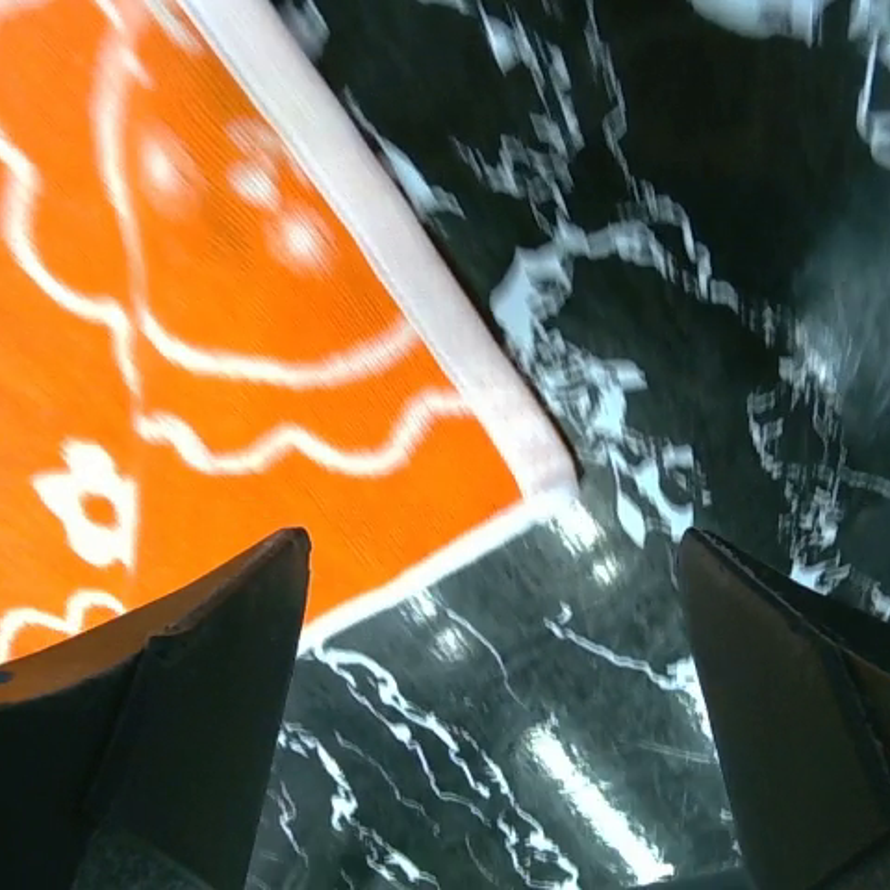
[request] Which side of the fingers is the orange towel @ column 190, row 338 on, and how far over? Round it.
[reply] 8 cm left.
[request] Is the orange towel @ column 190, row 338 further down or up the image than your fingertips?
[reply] Up.
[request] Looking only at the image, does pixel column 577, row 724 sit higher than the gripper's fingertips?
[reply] No.
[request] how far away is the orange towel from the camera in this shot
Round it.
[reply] 20 cm.
